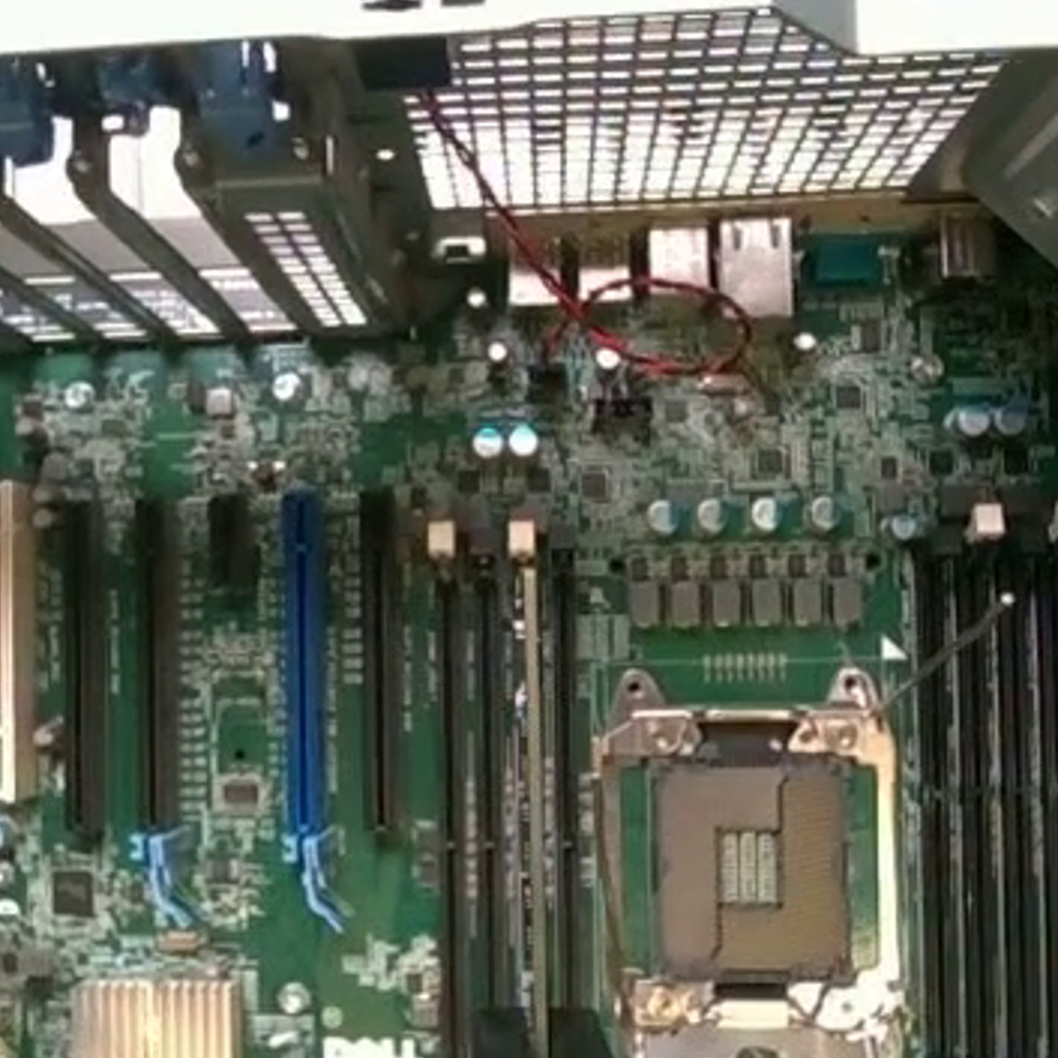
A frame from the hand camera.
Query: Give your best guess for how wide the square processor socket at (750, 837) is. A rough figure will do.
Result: 49 mm.
